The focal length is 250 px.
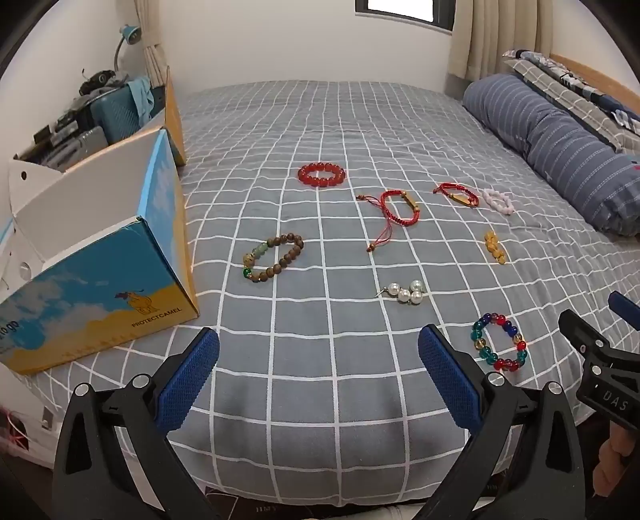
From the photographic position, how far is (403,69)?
34.10 inches

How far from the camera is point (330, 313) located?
20.9 cm

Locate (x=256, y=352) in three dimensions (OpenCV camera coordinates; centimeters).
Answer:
(-4.9, 7.1, 18.3)

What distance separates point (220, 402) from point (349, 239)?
0.669ft

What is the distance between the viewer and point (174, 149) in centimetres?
34.0

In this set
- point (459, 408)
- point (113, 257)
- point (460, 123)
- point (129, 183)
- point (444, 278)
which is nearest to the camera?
point (459, 408)

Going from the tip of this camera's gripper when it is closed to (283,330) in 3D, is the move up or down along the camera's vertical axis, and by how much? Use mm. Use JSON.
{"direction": "down", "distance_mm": 21}

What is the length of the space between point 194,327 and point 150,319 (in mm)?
42

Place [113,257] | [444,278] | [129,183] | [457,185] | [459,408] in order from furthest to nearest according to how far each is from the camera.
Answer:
[457,185] → [129,183] → [444,278] → [113,257] → [459,408]

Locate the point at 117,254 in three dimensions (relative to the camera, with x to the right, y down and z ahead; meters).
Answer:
(-0.132, -0.005, 0.122)

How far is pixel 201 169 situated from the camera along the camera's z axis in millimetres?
409

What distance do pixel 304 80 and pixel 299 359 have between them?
1203mm

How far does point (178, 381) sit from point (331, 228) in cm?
23.4

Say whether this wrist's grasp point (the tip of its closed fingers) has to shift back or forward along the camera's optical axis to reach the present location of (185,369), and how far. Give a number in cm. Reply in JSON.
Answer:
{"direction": "back", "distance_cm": 5.6}

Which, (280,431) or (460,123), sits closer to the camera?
(280,431)

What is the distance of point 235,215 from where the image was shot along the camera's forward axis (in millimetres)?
295

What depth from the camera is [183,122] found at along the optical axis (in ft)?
2.415

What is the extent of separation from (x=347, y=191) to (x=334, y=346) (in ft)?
0.738

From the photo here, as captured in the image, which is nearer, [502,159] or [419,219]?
[419,219]

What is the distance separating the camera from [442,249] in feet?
0.846

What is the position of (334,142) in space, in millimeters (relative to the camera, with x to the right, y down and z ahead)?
(36, -265, 498)

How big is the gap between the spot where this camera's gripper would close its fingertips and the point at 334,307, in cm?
8.4

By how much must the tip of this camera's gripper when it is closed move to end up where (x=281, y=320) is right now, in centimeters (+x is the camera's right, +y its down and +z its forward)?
(-3.1, 1.4, 7.4)

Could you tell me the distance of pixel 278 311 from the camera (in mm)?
210

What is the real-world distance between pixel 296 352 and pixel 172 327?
11.8 centimetres

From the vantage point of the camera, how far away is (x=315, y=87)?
2.882ft

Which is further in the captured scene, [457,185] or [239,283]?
[457,185]
